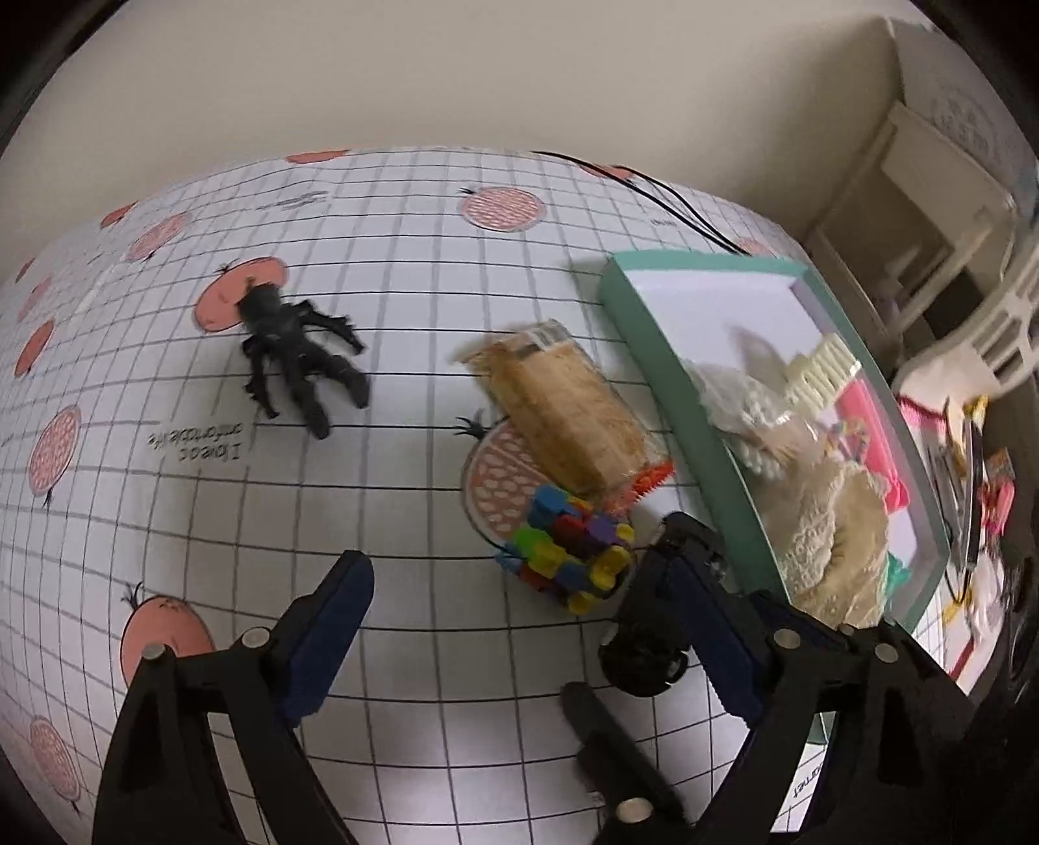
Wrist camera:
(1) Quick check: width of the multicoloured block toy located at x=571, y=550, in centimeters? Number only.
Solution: 4
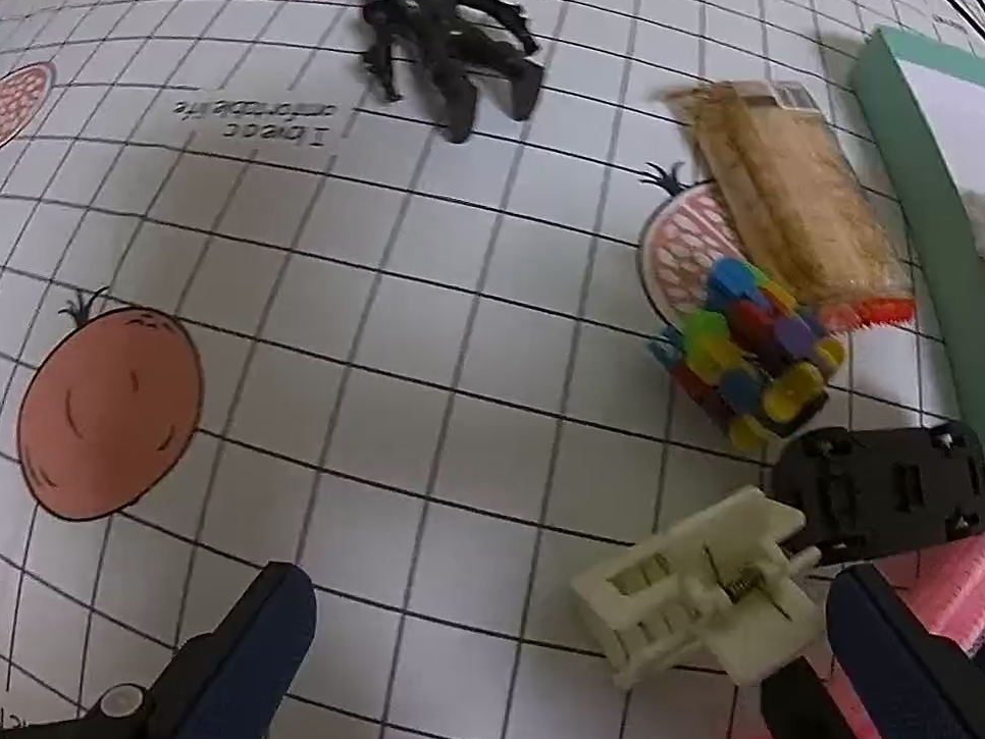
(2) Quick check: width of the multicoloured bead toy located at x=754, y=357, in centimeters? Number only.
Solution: 4
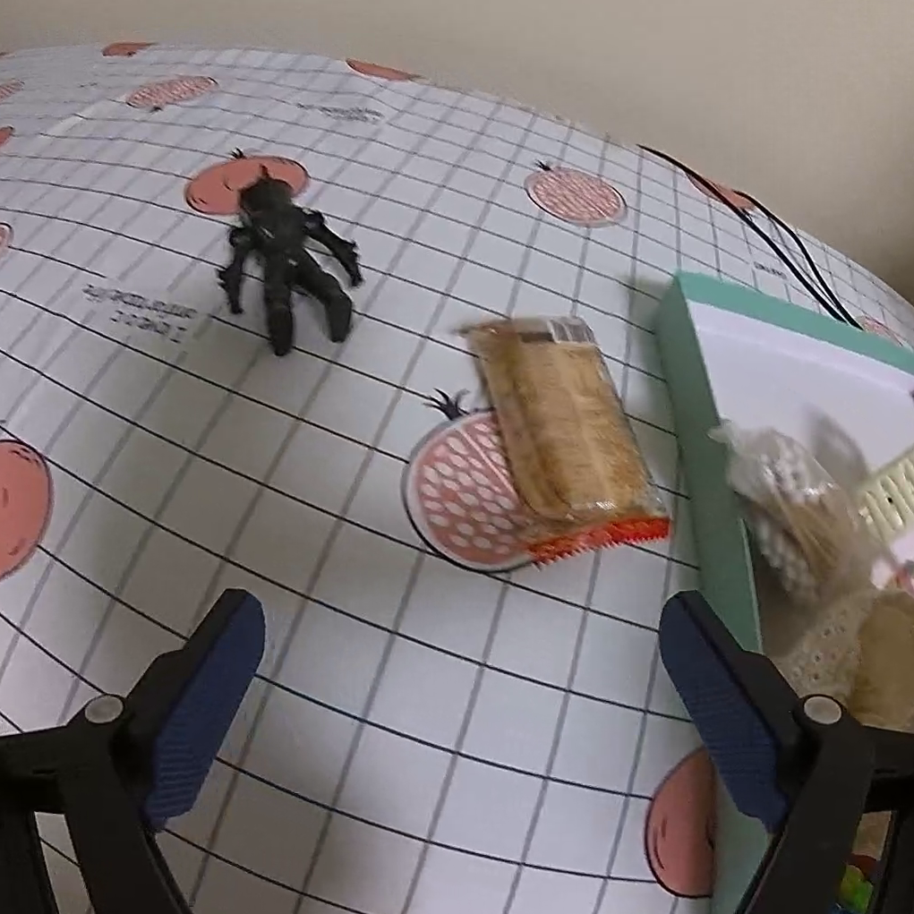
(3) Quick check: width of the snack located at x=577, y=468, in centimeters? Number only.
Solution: 4
